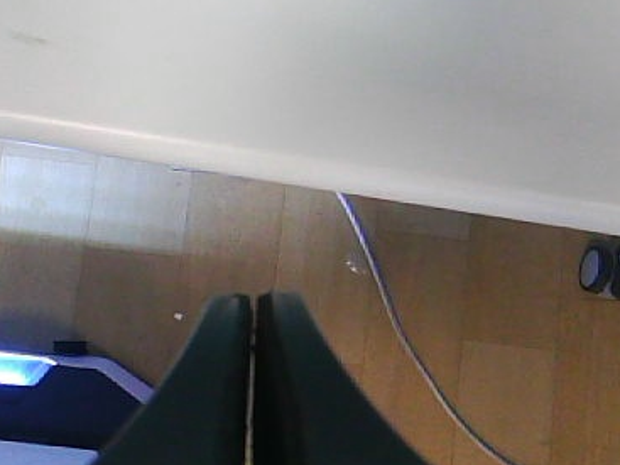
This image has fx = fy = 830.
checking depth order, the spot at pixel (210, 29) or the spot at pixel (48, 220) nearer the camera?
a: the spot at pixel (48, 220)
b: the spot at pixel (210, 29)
b
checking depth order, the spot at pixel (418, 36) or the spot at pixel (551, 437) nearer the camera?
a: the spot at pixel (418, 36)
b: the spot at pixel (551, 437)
a
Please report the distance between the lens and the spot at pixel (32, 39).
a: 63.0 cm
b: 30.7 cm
b
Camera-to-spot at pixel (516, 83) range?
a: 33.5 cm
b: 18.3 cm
a
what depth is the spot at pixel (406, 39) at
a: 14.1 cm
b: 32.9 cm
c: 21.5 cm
b
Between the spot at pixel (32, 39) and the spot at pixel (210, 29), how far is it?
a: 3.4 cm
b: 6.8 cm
b
